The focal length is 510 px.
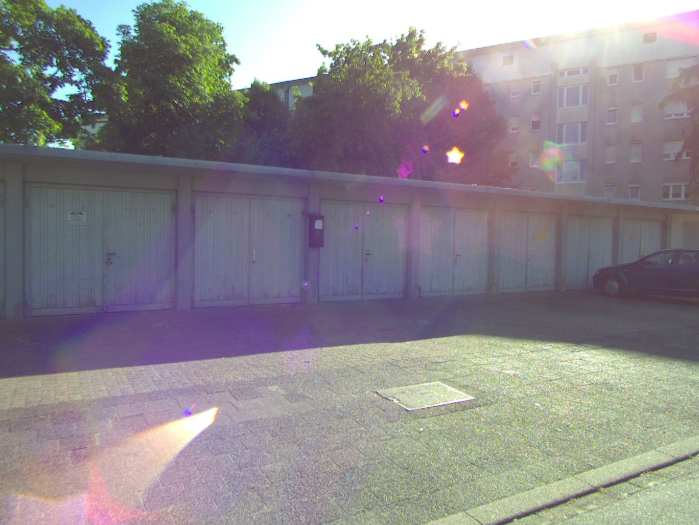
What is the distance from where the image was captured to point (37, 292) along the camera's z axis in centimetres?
866

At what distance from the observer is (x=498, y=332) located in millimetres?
8348

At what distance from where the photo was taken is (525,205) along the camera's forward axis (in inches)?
578

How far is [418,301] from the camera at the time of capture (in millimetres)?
11886

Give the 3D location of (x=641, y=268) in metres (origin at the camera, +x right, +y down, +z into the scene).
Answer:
(7.97, 0.14, 14.26)

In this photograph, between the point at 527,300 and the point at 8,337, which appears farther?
the point at 527,300

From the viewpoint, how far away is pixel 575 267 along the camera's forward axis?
16032 mm

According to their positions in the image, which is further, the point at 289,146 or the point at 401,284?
the point at 289,146

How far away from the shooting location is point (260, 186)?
10550 mm

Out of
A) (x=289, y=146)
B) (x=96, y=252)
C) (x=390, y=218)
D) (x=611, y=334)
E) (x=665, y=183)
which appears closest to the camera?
(x=611, y=334)

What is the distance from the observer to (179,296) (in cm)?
975

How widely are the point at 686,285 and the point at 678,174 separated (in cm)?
2618

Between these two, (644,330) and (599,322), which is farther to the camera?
(599,322)

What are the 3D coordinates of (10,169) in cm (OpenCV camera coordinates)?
(-566, -150, 819)

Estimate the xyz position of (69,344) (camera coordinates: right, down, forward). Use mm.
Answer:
(-3794, 1060, 6724)

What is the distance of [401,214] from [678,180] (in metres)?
31.0

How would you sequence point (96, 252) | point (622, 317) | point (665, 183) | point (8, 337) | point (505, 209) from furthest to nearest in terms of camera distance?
point (665, 183) > point (505, 209) > point (622, 317) > point (96, 252) > point (8, 337)

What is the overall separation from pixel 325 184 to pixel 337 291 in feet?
7.82

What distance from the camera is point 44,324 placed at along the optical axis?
25.8 ft

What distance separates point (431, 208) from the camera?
1307cm

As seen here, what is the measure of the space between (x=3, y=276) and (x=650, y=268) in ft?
49.6

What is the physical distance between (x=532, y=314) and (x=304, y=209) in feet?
17.2

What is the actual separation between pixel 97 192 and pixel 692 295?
15502mm
